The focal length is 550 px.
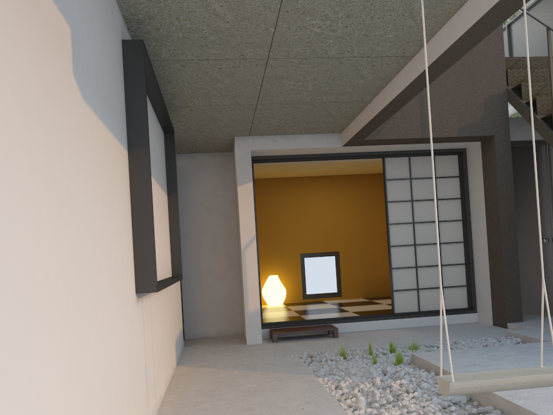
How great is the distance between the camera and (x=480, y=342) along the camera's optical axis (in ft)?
16.2

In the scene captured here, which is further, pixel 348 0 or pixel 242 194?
pixel 242 194

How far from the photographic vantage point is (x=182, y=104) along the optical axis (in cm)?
457

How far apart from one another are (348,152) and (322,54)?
9.10ft

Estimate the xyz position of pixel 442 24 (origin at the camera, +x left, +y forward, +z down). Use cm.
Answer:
(-97, 327, -106)

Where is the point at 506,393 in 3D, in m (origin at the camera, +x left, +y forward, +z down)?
(-1.28, 2.99, 1.03)

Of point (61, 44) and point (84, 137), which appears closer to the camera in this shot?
point (61, 44)

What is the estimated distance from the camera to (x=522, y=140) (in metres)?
6.23

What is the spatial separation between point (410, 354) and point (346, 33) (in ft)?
8.89

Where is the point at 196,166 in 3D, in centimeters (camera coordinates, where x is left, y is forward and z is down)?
(95, 662, -48)

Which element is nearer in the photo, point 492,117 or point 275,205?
point 492,117

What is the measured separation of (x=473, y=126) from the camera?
5.83 metres

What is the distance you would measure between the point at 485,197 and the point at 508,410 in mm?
3601

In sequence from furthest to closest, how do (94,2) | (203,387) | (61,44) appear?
(203,387) > (94,2) > (61,44)

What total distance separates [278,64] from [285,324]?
325 cm

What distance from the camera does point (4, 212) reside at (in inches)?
44.3

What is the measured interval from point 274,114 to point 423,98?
1.74m

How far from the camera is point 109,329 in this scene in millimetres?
2059

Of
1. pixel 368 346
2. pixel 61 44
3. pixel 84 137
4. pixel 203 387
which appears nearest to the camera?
pixel 61 44

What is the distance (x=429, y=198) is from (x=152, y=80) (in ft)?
13.4

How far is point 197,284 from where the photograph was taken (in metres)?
6.49

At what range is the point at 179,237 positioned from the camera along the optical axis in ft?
15.4

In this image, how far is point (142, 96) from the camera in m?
2.84
